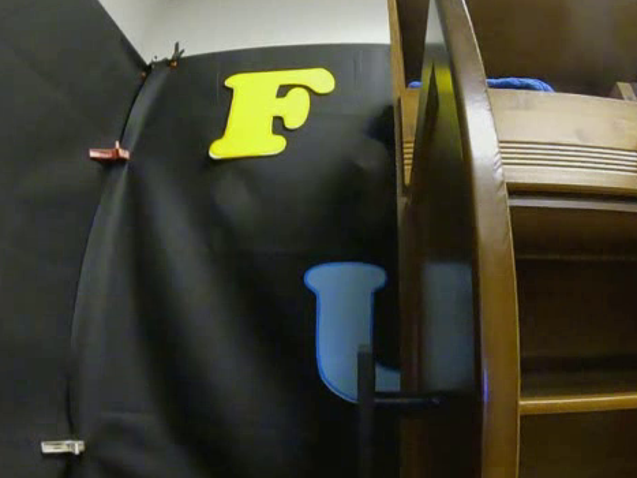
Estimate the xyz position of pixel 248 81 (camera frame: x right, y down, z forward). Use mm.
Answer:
(-192, -493, 1113)

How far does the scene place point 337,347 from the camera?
2.760ft

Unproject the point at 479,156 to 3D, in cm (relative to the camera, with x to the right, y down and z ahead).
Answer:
(5.7, -3.6, 14.9)

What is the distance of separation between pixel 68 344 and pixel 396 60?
0.821 meters

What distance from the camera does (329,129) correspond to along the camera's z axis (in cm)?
103.0

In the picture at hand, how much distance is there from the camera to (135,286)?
893mm

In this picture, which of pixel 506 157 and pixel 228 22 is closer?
pixel 506 157

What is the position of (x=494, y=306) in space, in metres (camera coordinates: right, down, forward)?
(0.056, 0.023, 0.129)

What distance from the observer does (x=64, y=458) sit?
0.658m

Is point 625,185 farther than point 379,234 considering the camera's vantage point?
No

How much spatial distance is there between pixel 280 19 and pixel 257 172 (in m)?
0.805

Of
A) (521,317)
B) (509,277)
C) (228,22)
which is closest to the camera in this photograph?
(509,277)

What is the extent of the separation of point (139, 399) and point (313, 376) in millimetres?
369

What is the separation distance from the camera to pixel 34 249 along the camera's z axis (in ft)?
2.361

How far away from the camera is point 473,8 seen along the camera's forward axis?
735mm

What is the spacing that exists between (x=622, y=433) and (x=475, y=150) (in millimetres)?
815

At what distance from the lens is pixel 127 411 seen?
77.2cm

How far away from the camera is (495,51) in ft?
2.768

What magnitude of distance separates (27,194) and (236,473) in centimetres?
76.0

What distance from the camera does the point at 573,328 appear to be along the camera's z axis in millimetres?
678

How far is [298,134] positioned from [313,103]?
0.390 ft

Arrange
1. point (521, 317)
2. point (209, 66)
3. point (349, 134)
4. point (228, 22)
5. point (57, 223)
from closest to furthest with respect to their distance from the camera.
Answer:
1. point (521, 317)
2. point (57, 223)
3. point (349, 134)
4. point (209, 66)
5. point (228, 22)

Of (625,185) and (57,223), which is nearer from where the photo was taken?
(625,185)
